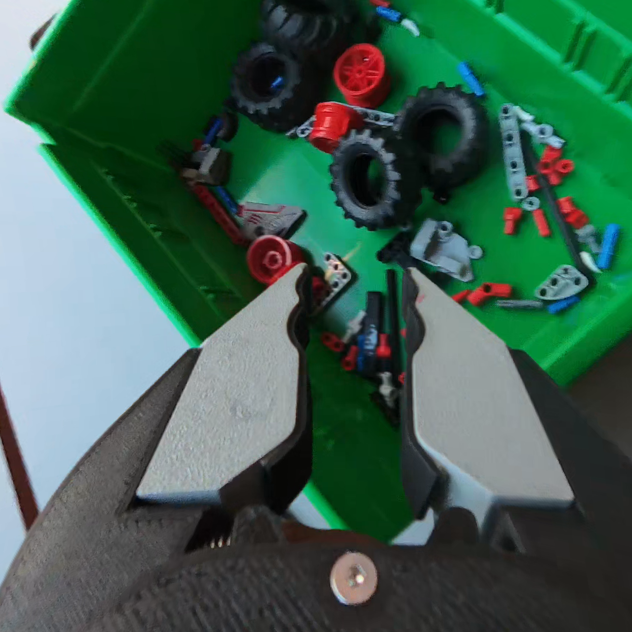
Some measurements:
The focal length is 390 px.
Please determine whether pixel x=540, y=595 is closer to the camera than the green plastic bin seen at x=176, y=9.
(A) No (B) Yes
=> (B)
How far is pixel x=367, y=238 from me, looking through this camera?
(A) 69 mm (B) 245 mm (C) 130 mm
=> (B)
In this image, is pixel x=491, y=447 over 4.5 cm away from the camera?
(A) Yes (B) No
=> (A)
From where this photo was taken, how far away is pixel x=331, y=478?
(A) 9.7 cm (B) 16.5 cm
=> (B)
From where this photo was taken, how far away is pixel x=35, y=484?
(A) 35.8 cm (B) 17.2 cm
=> (A)
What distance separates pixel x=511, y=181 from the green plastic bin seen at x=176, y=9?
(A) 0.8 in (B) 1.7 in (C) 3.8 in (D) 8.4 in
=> (D)
